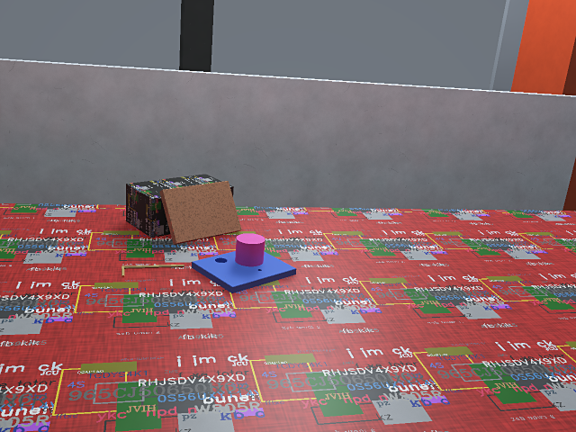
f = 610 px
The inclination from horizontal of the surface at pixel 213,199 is 58°.
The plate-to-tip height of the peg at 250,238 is 30 millimetres.
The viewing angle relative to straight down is 71°.
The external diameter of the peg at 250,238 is 36 millimetres.
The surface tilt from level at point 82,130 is 90°.
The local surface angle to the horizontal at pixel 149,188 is 0°.
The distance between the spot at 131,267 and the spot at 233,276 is 125 millimetres.
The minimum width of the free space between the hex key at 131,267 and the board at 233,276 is 9 millimetres.
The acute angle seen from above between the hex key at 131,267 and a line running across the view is 15°.
